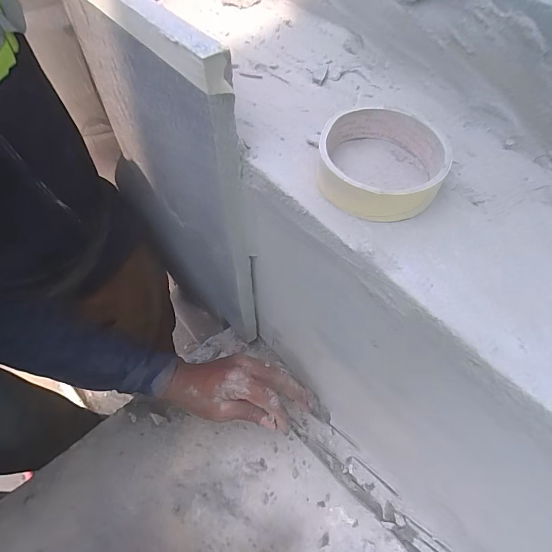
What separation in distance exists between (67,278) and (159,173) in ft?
0.721

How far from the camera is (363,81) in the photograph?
0.964 ft

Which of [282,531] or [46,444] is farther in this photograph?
[46,444]

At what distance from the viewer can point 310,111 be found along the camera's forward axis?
27.8cm

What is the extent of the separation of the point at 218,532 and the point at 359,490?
17.5cm

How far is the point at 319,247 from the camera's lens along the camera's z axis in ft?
0.783

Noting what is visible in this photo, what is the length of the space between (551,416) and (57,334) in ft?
1.378

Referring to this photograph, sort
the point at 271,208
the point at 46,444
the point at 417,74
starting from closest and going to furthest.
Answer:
the point at 271,208 < the point at 417,74 < the point at 46,444

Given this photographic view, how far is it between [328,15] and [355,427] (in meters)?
0.443

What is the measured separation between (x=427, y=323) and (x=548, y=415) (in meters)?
0.066

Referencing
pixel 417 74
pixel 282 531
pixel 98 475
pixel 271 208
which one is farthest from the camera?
pixel 98 475

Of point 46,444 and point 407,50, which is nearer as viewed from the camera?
point 407,50

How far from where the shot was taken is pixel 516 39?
8.88 inches

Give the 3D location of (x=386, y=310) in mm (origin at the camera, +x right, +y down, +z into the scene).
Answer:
(69, 22, 217)

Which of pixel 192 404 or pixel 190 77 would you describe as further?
pixel 192 404

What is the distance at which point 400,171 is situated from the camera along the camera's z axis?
0.242 meters

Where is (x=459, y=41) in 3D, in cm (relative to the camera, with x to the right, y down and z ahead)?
(13.3, -17.0, 25.2)

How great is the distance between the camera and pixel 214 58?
0.604ft

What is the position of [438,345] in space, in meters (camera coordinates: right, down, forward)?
(0.092, 0.039, 0.196)

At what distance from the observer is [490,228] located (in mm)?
216

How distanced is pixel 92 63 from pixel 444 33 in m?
0.311

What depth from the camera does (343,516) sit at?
40.6 centimetres

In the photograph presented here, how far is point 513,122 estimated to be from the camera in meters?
0.255
